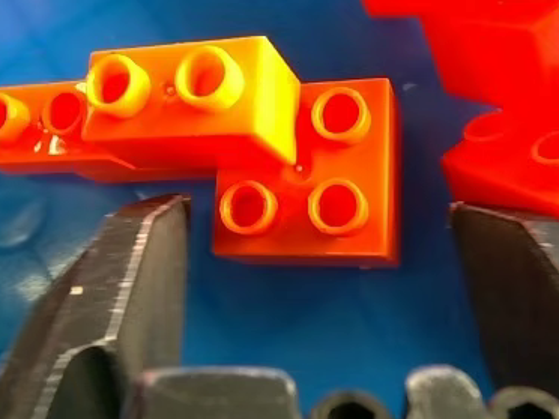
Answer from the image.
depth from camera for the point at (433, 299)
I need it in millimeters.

112 mm

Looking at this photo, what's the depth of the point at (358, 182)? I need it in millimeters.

100 mm

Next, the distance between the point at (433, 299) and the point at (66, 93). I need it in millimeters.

78 mm

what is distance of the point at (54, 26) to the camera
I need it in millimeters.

126 mm

